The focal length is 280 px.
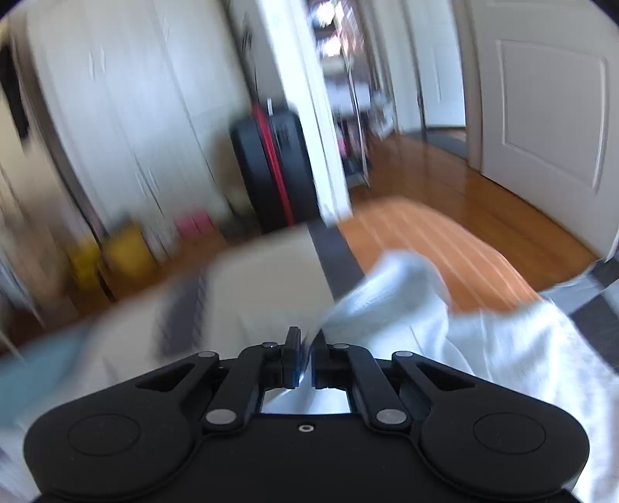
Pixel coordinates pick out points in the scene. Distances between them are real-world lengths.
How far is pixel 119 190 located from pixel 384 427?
1.681 m

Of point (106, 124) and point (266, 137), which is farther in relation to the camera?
point (106, 124)

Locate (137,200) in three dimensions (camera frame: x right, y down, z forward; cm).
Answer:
(-92.0, -37.6, 136.7)

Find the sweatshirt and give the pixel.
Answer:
(503, 348)

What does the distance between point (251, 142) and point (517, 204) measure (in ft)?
3.491

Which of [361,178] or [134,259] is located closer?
[134,259]

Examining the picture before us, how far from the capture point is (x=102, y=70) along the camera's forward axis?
94.8 centimetres

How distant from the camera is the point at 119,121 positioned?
1.135 meters

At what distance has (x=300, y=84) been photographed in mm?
842

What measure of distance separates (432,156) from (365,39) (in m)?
1.196

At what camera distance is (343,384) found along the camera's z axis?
0.295ft

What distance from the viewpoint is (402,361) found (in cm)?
8.3

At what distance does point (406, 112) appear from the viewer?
188.1 cm

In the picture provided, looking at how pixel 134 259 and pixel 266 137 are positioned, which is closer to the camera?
pixel 266 137

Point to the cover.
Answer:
[444, 247]

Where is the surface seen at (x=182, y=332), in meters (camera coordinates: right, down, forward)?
(-0.126, 0.065, 0.274)

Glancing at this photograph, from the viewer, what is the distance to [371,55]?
1.754 m

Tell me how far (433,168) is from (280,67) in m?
0.960

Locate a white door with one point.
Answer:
[542, 115]

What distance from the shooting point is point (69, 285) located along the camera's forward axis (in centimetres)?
119.3
